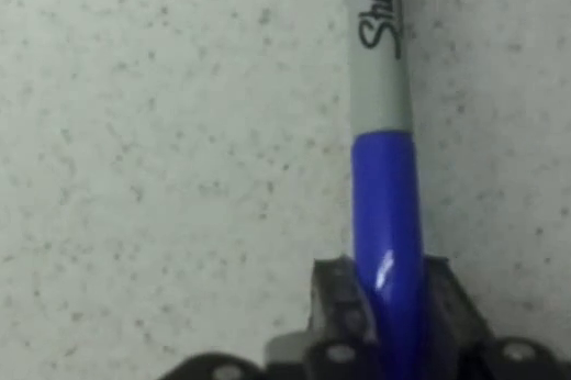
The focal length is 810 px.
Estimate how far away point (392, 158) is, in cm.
16.7
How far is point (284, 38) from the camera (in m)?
0.19
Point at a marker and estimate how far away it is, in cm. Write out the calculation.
Position in the image: (381, 108)
Edges: (351, 109), (410, 105)
Size in the image = √((410 - 351)² + (109 - 105)²) = 59 px
Real size ≈ 1.2 cm
Distance from the camera = focal length × real size / size in the image = 810 × 1.2 / 59 = 16.5 cm
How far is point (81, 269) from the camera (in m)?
0.20
